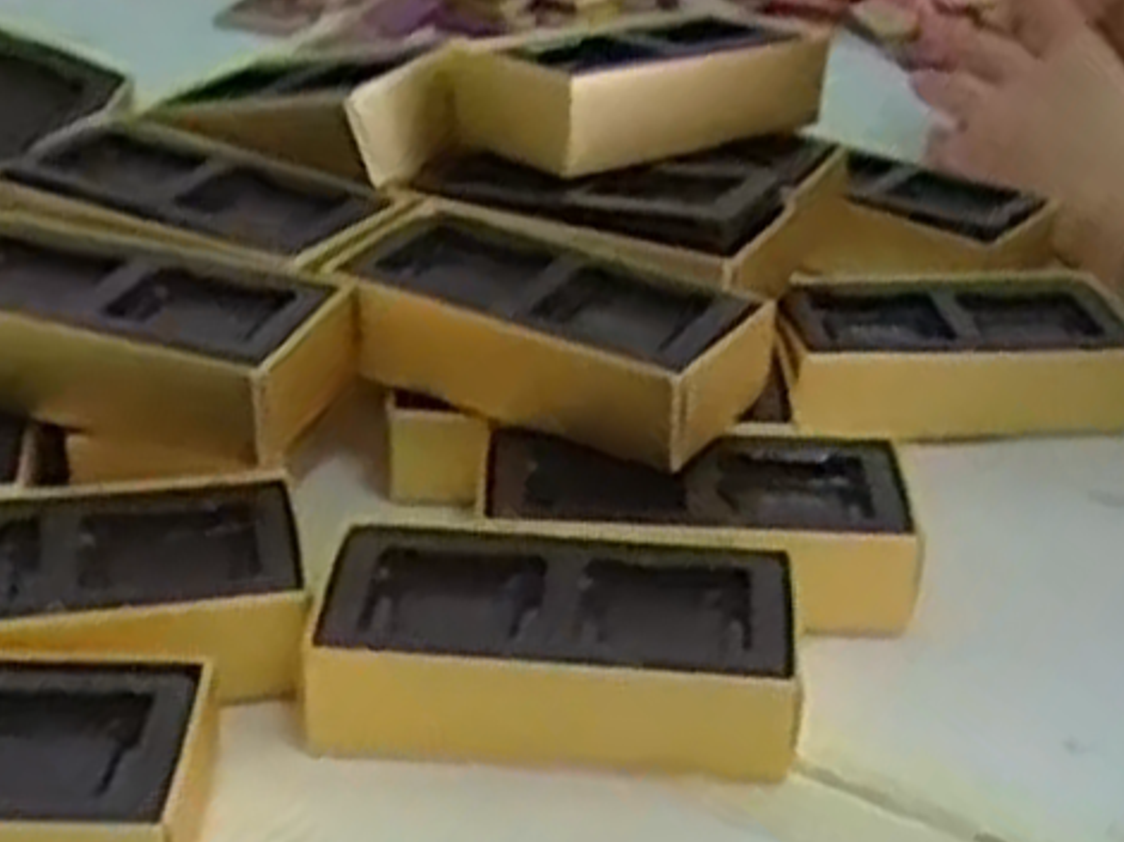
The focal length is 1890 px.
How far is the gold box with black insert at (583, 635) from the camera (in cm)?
46.0
